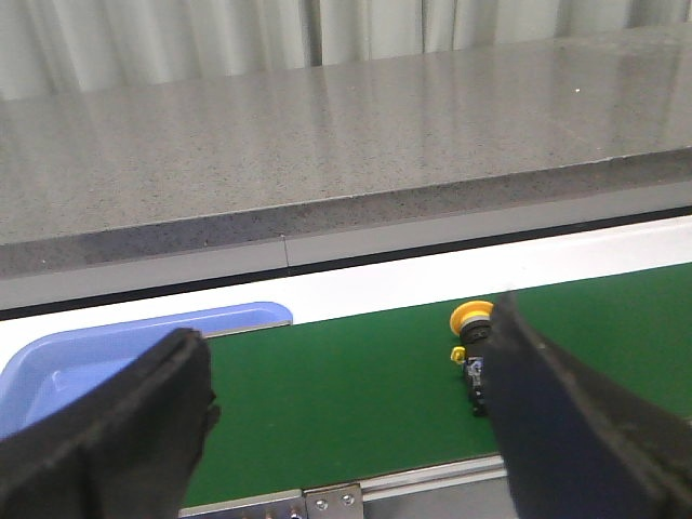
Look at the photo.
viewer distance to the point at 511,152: 0.618 m
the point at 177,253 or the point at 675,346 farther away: The point at 177,253
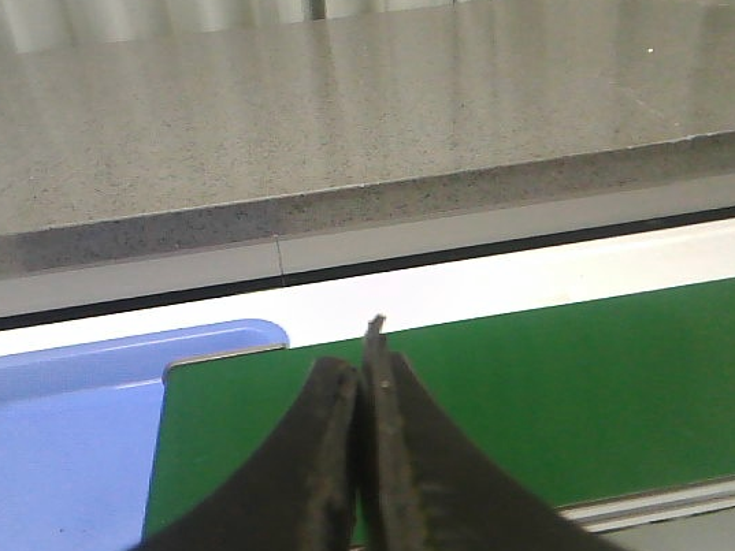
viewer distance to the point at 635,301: 0.446 m
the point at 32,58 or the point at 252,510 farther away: The point at 32,58
